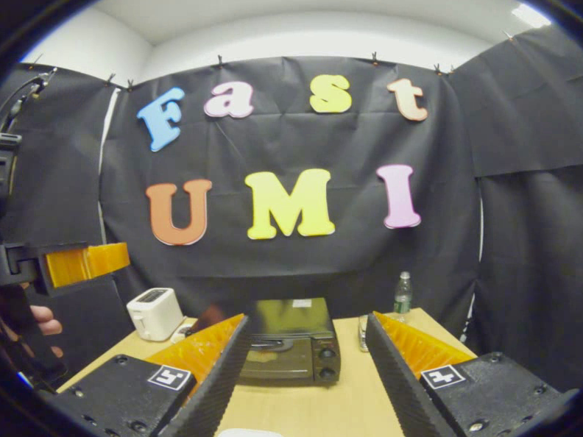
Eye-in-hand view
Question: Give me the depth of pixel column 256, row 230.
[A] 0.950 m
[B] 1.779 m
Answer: A

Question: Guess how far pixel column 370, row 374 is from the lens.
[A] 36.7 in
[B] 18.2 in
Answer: B

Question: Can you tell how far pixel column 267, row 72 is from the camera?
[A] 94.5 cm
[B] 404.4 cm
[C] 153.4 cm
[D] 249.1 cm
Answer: A

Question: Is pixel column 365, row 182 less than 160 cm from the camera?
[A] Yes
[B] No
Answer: A

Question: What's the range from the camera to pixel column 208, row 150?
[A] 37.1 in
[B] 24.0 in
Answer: A

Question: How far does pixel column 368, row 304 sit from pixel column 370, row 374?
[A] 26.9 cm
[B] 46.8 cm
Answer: B

